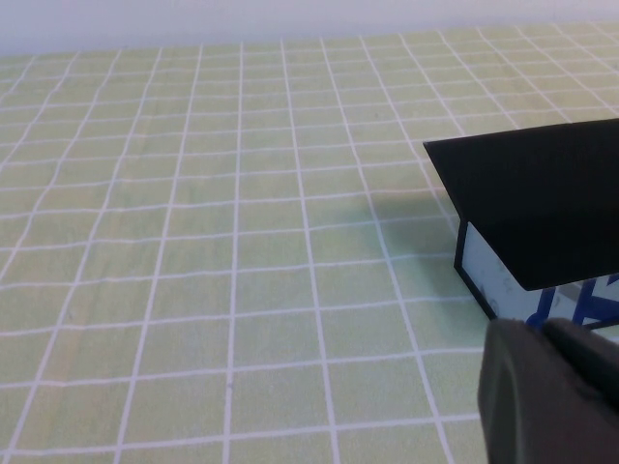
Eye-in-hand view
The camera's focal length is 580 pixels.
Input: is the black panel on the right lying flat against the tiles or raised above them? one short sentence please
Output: it's raised above the tiles.
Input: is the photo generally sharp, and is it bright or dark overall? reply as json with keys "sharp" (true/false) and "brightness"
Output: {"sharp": true, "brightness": "bright"}
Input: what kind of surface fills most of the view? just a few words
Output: a pale tiled surface with light grid lines
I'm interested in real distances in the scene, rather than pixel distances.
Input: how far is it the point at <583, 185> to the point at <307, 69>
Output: 38.5 cm
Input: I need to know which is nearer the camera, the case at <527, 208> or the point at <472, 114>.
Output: The case at <527, 208>
